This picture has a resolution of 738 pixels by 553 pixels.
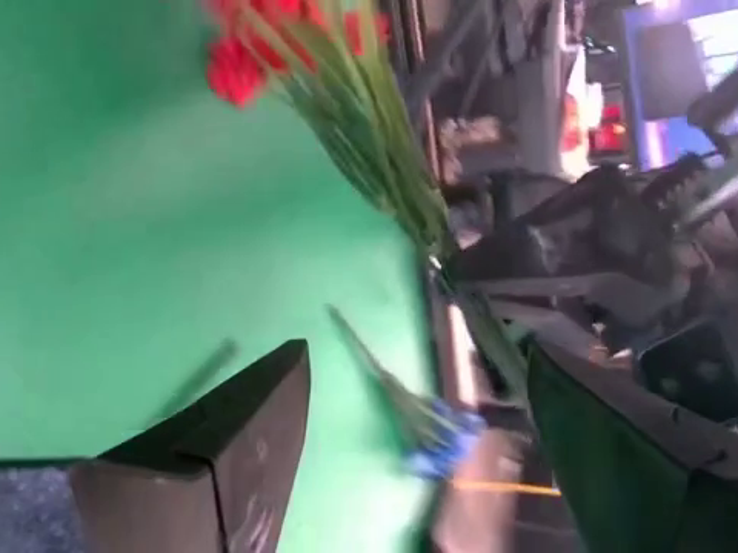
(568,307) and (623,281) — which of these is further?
(568,307)

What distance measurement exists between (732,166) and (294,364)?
0.169 meters

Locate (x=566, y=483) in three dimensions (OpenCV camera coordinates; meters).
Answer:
(0.035, 0.037, 0.087)

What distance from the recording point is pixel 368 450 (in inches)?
18.43

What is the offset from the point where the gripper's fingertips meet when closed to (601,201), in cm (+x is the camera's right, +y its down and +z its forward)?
(7.8, -4.8, 8.2)

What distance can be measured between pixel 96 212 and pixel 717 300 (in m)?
0.265

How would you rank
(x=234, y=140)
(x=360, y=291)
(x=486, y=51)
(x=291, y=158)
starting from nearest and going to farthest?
(x=234, y=140) < (x=291, y=158) < (x=360, y=291) < (x=486, y=51)

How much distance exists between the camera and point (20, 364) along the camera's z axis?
18.2 cm

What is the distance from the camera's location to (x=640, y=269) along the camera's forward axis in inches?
7.11

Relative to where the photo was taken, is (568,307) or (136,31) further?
(136,31)

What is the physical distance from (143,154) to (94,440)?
0.130m

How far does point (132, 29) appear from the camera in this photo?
0.756ft

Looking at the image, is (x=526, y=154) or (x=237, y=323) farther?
(x=526, y=154)

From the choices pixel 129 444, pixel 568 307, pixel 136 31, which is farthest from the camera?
pixel 136 31

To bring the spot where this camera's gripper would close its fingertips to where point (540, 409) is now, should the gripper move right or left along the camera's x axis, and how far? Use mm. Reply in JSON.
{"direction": "right", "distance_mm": 22}

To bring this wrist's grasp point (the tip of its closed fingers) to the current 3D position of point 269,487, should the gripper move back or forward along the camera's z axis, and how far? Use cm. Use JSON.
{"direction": "back", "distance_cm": 3.1}

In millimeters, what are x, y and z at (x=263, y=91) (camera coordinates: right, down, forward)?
(-69, -121, 324)

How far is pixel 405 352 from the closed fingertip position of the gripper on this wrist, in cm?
46.2

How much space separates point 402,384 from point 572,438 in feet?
1.464

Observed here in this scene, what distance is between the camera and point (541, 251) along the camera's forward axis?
0.186 metres

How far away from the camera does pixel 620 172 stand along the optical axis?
7.49 inches

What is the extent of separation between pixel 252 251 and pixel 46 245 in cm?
13.1

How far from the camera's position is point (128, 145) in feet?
0.747

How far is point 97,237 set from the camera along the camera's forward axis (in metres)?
0.212

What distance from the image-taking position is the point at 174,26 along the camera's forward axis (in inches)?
10.01

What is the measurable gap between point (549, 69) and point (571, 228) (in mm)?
667

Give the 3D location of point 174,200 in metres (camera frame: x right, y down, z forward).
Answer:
(-0.098, -0.039, 0.252)
